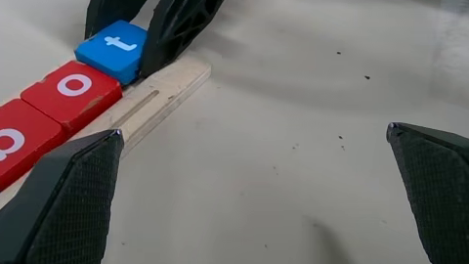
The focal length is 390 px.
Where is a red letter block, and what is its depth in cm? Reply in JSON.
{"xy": [73, 94], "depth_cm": 16.1}
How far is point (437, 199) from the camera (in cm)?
7.9
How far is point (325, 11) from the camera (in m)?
0.227
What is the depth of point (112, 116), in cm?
15.8
